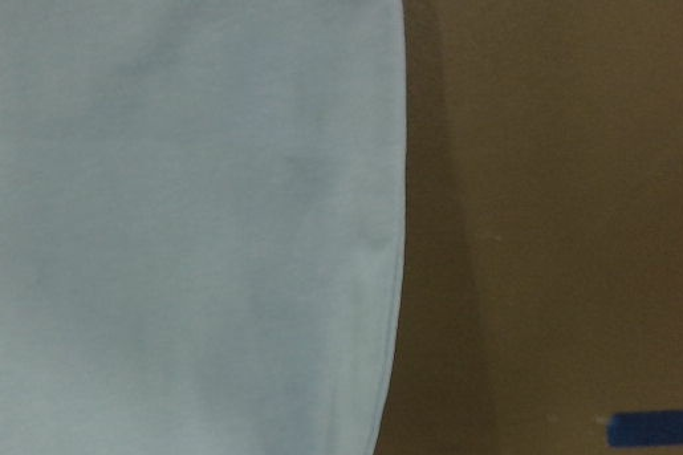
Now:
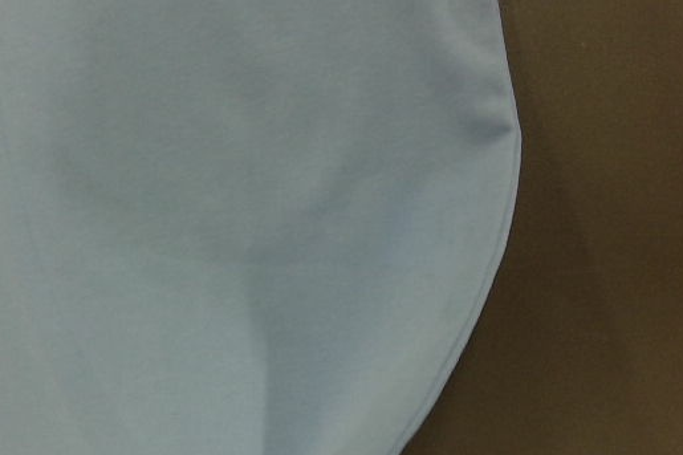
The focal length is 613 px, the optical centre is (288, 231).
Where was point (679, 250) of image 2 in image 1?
[592, 129]
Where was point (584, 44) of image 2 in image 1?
out of view
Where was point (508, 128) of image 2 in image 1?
out of view
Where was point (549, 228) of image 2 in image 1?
[436, 100]
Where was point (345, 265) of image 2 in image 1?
[178, 146]
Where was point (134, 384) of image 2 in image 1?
out of view
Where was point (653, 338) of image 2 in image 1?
[555, 240]
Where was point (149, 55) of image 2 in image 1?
out of view
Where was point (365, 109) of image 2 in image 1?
out of view
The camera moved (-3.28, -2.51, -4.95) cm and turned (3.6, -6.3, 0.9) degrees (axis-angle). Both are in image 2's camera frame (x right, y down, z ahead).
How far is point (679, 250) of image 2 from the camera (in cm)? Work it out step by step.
Match in image 1: (592, 129)
Lens distortion: small
With the camera's turn undone = (592, 129) rotated by (-3.6, 6.3, -0.9) degrees = (676, 157)
Parallax in y = 157 − 250 = -93 px
Pixels from centre = 157 − 231 = -74 px
Depth = (focal length × move down − pixels from centre × move ahead) ÷ parallax = (613 × (-2.51) − (-74) × (-4.95)) ÷ (-93) = (-1538.63 − 366.3) ÷ (-93) = -1904.93 ÷ (-93) = 20.5 cm
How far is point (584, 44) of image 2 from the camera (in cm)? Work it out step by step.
Match in image 1: out of view, so can't triangulate
Depth ≈ 21.2 cm
